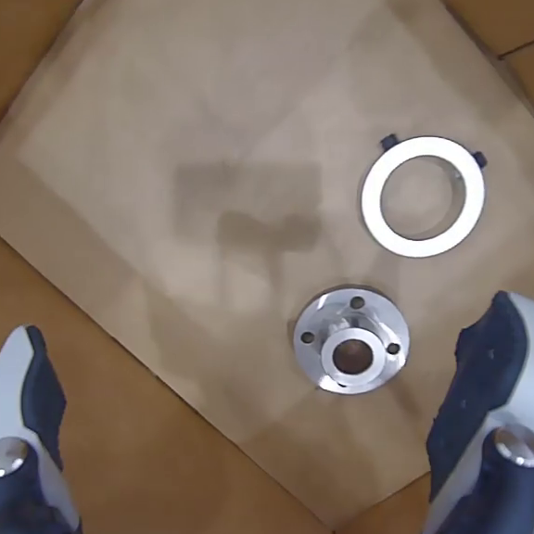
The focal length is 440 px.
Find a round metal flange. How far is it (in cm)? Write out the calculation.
Position in the image: (453, 154)
Edges: (361, 197), (484, 197)
Apparent span = 484 - 361 = 123 px
Real span ~ 5.2 cm
Depth = focal length * real span / apparent span = 440 * 5.2 / 123 = 18.6 cm
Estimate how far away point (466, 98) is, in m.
0.180
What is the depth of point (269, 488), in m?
0.249
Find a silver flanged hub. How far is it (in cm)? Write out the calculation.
Position in the image: (350, 337)
Edges: (293, 340), (409, 340)
Apparent span = 409 - 293 = 116 px
Real span ~ 5.7 cm
Depth = focal length * real span / apparent span = 440 * 5.7 / 116 = 21.6 cm
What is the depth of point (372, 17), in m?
0.173
